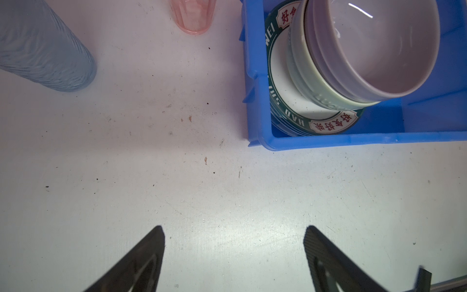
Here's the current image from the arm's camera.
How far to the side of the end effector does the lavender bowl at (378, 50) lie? 7.6in to the right
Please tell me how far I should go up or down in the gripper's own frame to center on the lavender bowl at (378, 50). 3.7in up
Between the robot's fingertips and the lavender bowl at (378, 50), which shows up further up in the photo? the lavender bowl at (378, 50)
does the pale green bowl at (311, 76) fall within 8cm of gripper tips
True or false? false
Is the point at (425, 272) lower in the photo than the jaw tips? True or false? true
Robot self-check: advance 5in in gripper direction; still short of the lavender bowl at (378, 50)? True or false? true
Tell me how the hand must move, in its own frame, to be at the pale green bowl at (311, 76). 3.5in to the right, 2.7in up, 5.3in forward
